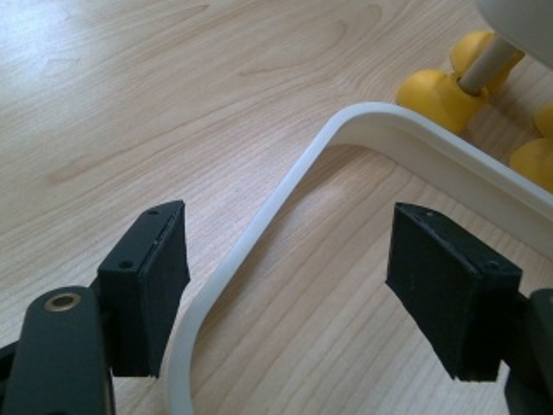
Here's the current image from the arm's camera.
the spot at (391, 151) depth estimate - 0.206 m
camera range to the spot at (344, 154) - 0.203 m
range to the spot at (120, 89) - 0.186 m
sensor-to-spot at (498, 101) distance - 0.261 m
